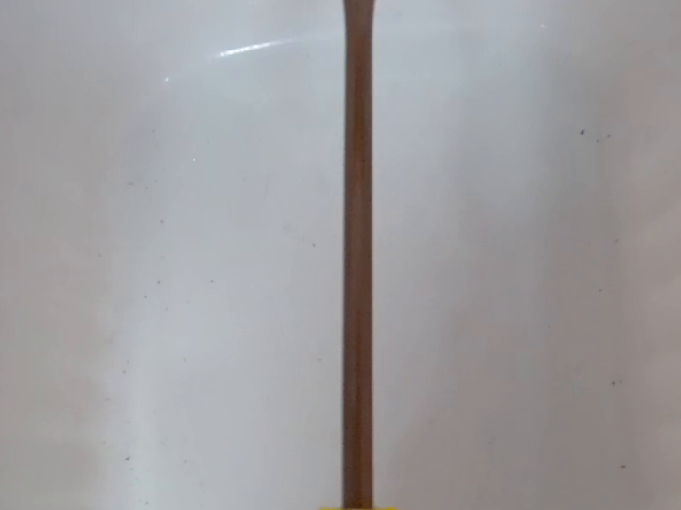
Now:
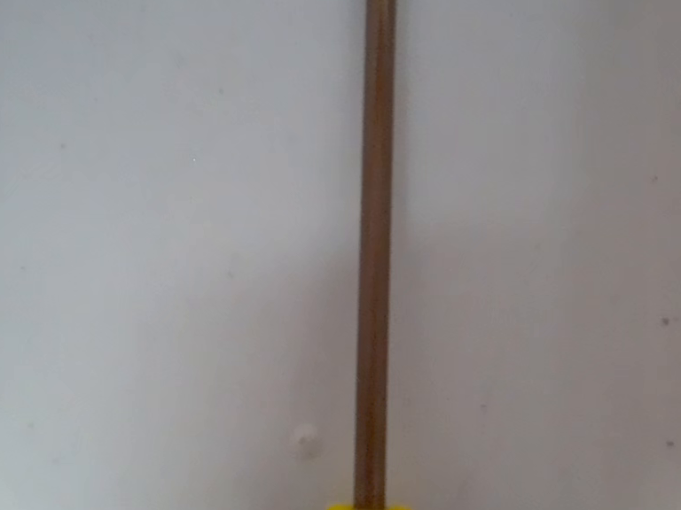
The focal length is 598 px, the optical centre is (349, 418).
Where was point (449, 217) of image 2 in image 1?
[461, 318]
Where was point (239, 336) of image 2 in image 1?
[322, 400]
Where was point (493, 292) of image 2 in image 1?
[493, 367]
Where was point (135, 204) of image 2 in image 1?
[254, 316]
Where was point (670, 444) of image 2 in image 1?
[621, 467]
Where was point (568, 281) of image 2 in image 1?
[544, 358]
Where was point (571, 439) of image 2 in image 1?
[551, 465]
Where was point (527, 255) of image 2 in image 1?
[515, 342]
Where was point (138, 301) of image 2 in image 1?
[255, 379]
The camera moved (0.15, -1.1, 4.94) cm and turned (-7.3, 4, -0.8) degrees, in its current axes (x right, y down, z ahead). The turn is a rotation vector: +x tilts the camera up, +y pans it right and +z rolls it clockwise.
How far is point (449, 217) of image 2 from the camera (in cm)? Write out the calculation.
Match in image 1: (461, 318)
Lens distortion: small, but non-square pixels can throw off triangulation
Depth ~ 10.4 cm
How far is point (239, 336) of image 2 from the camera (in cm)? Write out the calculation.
Match in image 1: (322, 400)
Lens distortion: small
Corrected for the turn = (322, 400) rotated by (7.3, -4, 0.8) degrees = (280, 322)
Parallax in x = 280 - 239 = 41 px
Pixels from centre = 280 - 349 = -69 px
Depth = (focal length * move right - pixels from centre * move ahead) / parallax = (598 * 0.15 - (-69) * 4.94) / 41 = (89.7 - (-340.86)) / 41 = 430.56 / 41 = 10.5 cm
